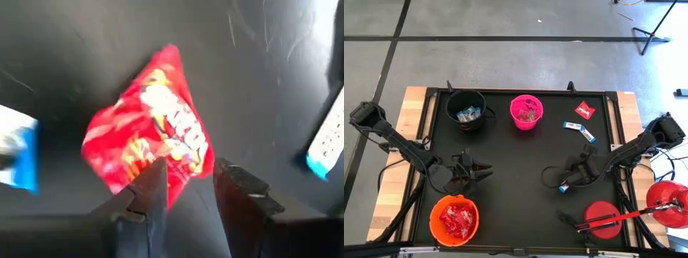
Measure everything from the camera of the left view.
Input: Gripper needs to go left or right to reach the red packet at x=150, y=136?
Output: left
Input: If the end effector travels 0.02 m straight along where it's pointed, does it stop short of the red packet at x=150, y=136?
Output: no
